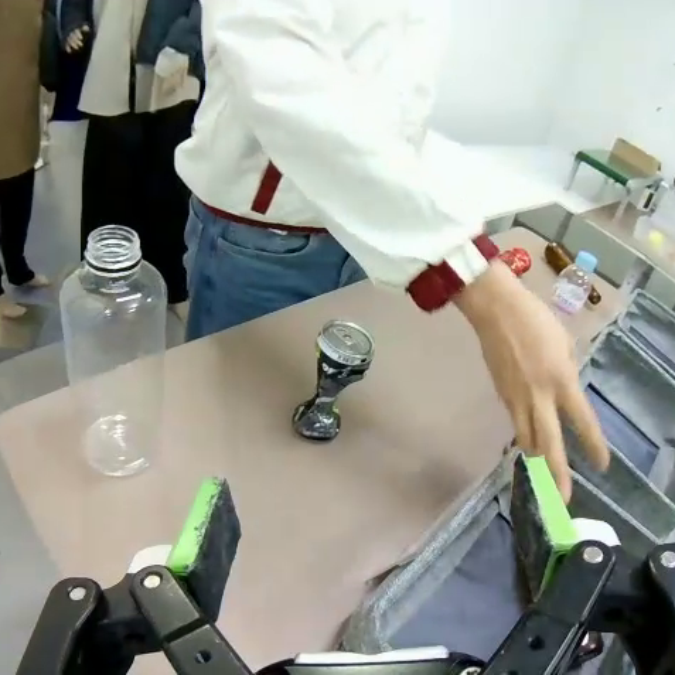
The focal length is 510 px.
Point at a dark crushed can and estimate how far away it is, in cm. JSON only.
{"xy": [334, 379], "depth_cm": 48.0}
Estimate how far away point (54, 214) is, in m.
2.50
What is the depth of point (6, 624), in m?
1.01
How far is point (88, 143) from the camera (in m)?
1.51
